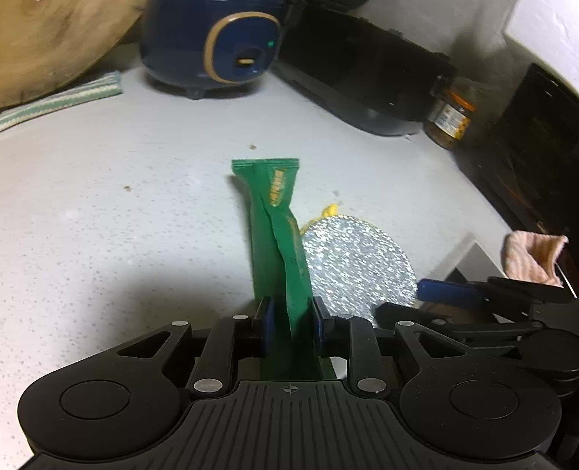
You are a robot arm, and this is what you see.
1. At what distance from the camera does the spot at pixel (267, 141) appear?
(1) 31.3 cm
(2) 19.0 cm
(1)
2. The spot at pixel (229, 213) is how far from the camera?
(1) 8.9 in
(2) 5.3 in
(1)
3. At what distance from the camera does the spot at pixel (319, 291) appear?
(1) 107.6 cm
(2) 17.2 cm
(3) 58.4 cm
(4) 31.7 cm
(2)
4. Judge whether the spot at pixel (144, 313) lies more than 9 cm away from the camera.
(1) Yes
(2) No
(1)
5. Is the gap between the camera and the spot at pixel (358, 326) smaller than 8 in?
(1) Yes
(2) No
(1)
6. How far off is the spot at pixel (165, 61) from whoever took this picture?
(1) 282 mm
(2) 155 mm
(1)
